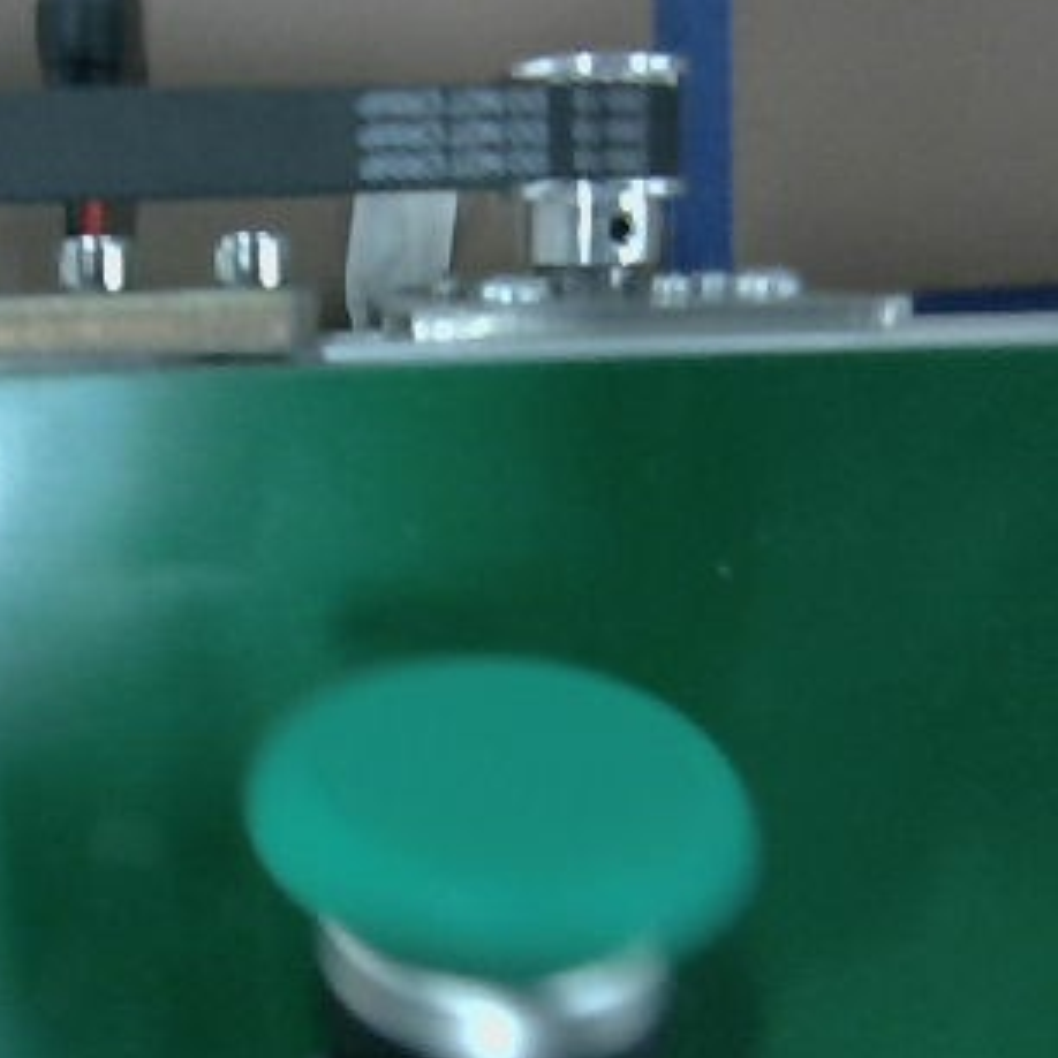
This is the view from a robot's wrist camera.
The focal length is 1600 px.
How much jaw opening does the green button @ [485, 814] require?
3.9 cm.
